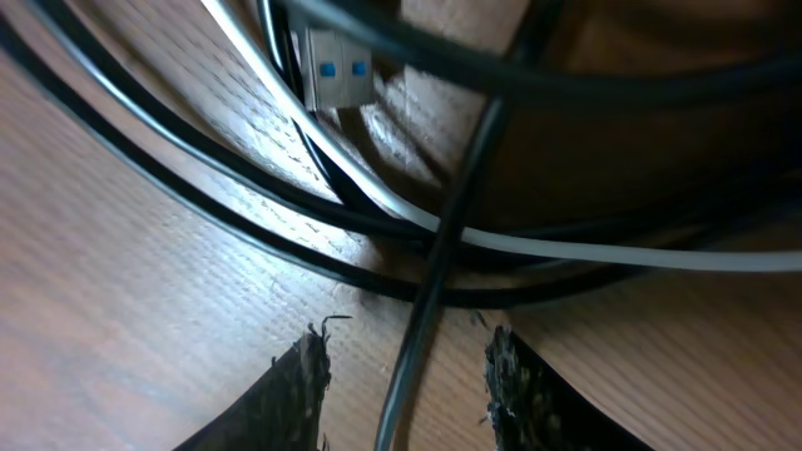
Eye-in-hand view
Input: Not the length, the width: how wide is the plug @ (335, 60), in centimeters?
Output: 1.4cm
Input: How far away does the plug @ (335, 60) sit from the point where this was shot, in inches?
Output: 3.1in
